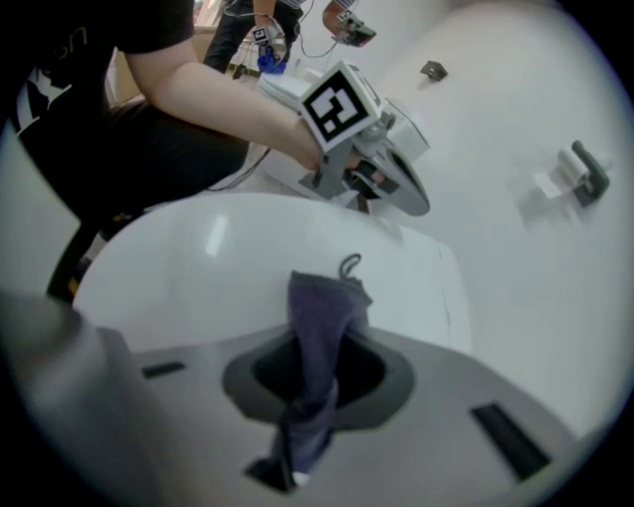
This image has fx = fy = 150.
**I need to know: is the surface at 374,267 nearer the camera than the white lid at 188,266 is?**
nope

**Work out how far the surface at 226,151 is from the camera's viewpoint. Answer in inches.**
Roughly 7.7 in from the viewpoint.

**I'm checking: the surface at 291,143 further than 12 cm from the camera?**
yep

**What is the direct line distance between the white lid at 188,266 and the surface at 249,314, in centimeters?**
Roughly 5.4 cm in a straight line.

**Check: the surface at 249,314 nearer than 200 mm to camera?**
yep

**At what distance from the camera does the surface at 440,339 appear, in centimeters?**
About 19.9 cm.

